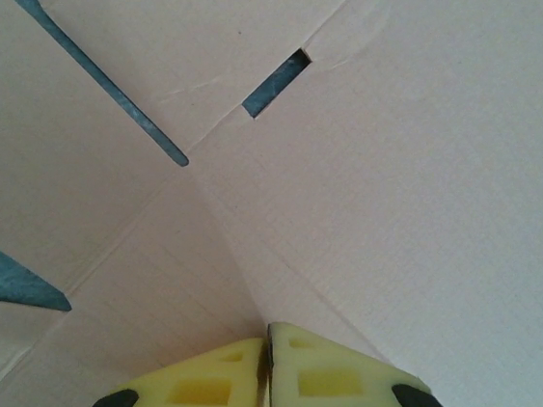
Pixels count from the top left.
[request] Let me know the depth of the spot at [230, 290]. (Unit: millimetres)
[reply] approximately 92 mm
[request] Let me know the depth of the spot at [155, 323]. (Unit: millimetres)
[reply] approximately 86 mm
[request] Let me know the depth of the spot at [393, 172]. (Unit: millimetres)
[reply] approximately 106 mm
